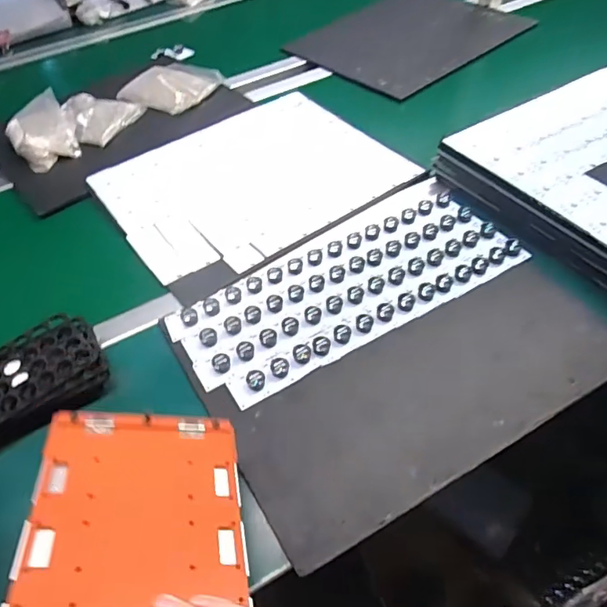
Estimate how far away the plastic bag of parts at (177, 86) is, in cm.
107.2
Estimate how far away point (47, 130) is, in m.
0.937
